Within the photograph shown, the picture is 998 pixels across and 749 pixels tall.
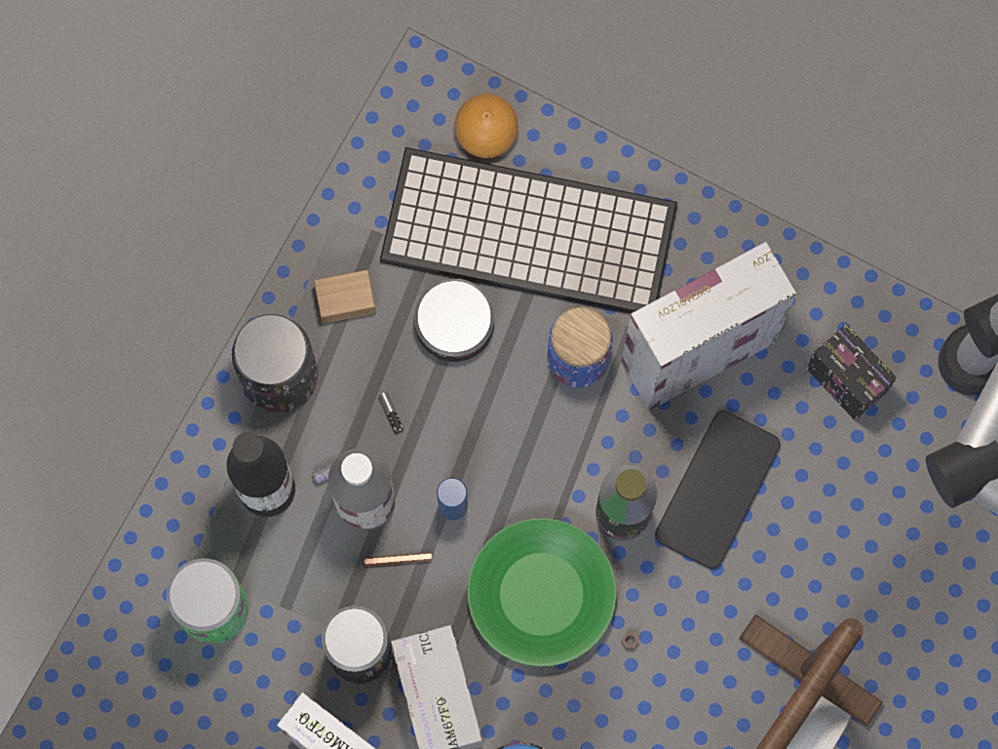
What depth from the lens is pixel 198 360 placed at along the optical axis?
12.621 feet

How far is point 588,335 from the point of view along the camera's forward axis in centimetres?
278.0

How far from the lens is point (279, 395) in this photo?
2782mm

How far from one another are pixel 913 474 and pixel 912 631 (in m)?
0.17

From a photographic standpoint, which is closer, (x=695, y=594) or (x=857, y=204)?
(x=695, y=594)

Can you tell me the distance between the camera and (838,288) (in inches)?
114.14

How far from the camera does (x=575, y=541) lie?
2823 mm

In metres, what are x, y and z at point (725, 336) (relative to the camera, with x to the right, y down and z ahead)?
(0.227, -0.038, 2.695)

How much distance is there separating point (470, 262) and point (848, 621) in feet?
2.09

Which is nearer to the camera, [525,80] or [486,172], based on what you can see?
[486,172]

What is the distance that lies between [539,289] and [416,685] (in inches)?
17.82

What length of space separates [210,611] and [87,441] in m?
1.16

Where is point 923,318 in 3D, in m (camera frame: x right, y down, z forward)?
(0.456, -0.060, 2.892)

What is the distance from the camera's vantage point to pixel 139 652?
2.81m

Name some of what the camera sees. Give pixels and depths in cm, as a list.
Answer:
- box (437, 690): 272.8 cm
- keyboard (527, 231): 289.5 cm

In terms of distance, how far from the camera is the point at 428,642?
2739mm

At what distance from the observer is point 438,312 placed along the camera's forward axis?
285.6cm

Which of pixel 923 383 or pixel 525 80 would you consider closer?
pixel 923 383
